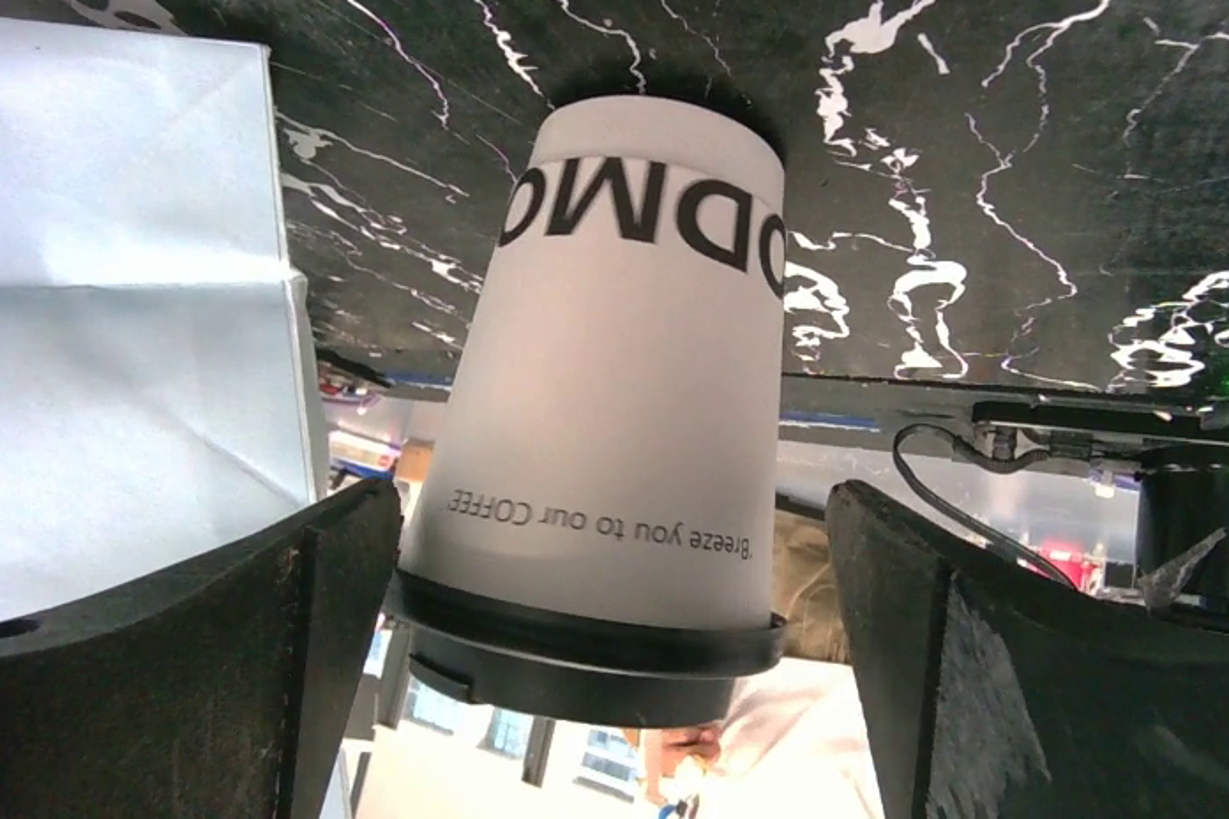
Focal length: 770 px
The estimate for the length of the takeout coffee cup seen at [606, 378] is 12.0 centimetres.
